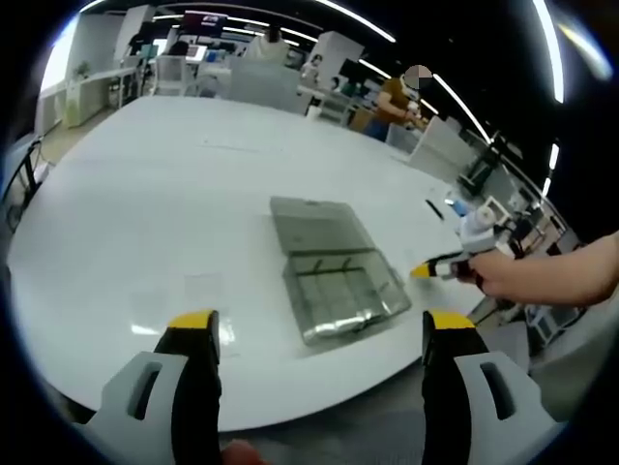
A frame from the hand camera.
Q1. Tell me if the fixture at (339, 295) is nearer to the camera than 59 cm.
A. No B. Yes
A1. B

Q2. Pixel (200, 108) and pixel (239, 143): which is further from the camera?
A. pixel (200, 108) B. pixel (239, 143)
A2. A

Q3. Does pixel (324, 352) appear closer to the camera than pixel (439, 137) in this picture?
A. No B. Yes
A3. B

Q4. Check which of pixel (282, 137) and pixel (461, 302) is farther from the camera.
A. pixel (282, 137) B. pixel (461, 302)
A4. A

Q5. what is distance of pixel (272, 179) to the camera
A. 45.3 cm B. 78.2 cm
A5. A

